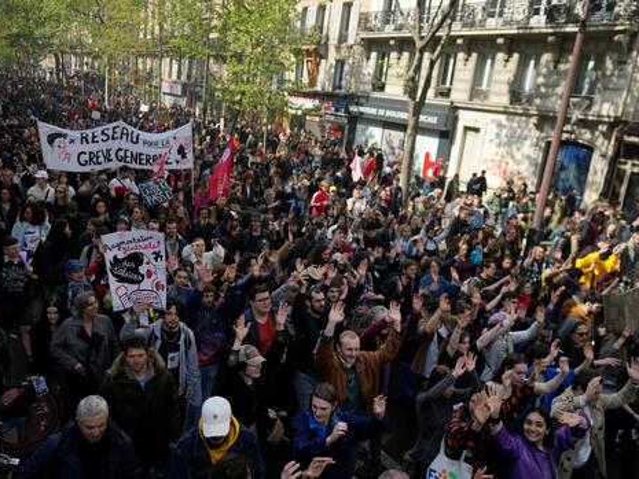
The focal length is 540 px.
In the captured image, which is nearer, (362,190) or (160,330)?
(160,330)

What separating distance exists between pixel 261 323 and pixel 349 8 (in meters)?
30.2

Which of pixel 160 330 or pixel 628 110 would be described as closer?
pixel 160 330

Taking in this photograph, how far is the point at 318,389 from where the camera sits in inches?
149

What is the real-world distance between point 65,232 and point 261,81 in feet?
62.2

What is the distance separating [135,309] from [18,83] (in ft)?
171

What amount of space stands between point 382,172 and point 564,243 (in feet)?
30.7

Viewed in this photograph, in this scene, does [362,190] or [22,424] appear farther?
[362,190]

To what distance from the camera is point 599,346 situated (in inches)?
265

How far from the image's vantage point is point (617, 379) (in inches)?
227

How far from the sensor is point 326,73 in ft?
110

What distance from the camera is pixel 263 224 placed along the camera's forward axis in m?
8.81

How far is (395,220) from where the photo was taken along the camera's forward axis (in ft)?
40.0

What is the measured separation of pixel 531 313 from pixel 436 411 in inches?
122

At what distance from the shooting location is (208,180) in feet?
36.7

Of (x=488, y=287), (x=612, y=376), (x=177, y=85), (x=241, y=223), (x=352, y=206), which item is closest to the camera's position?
(x=612, y=376)

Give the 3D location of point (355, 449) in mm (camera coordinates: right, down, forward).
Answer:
(322, 1894, 4836)

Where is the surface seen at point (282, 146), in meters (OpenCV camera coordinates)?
(-1.56, -3.94, 22.62)

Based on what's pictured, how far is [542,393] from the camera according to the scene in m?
4.97

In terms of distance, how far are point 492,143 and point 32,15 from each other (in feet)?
154

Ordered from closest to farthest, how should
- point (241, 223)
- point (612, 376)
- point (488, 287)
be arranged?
point (612, 376) → point (488, 287) → point (241, 223)

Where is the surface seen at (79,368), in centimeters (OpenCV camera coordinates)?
(-216, 116, 481)

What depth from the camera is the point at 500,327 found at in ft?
18.9
